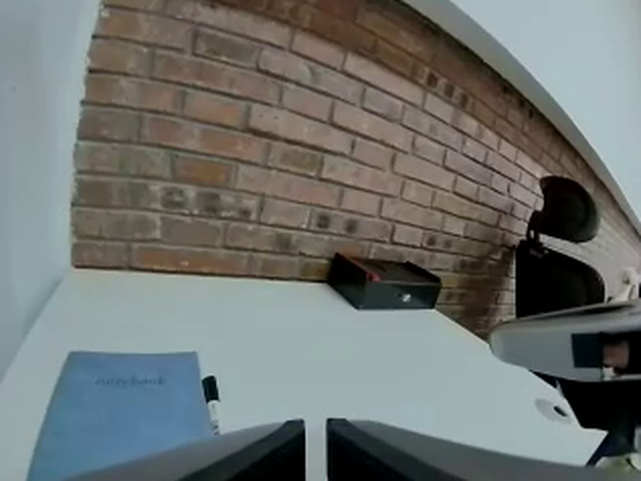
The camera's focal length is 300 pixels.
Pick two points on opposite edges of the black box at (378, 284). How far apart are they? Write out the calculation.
Actual size ≈ 27.0 cm
Edge pixels: (327, 278), (438, 292)
Size in pixels = √((438 - 327)² + (292 - 278)²) = 112 px
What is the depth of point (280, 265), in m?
0.678
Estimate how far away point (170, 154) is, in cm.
50.8
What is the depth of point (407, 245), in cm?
82.2
